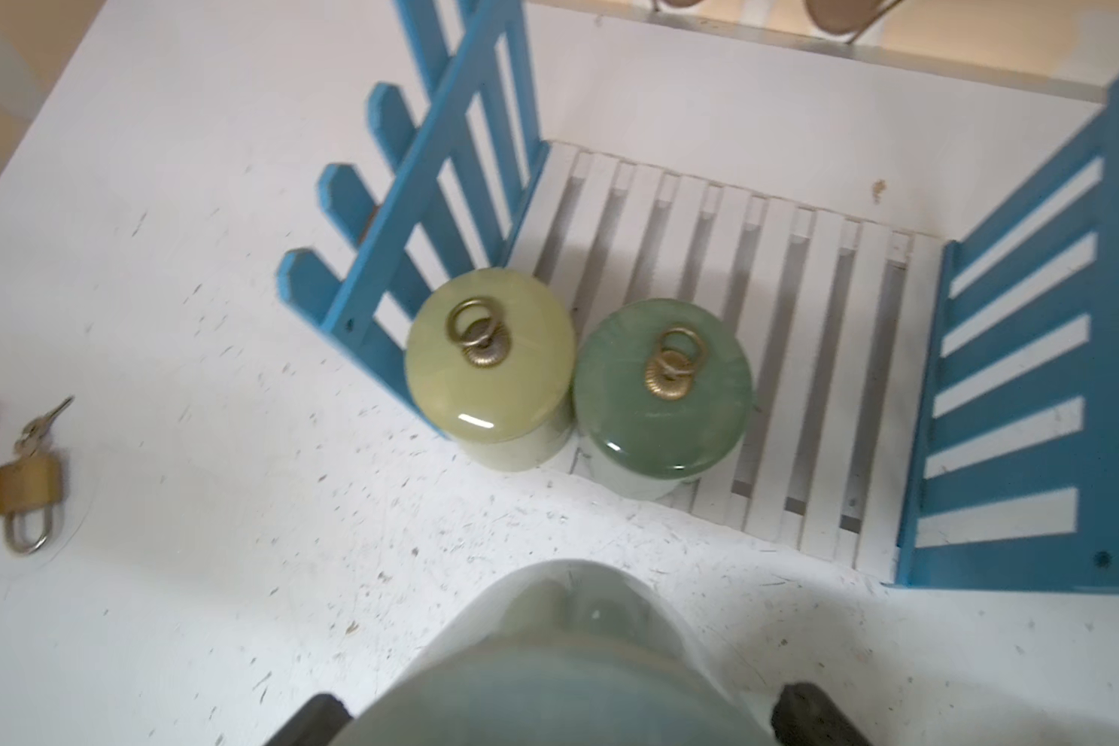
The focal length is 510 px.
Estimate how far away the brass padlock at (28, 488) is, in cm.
32.5
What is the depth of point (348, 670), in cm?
30.2
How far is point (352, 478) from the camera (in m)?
0.33
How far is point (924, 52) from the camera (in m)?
0.39
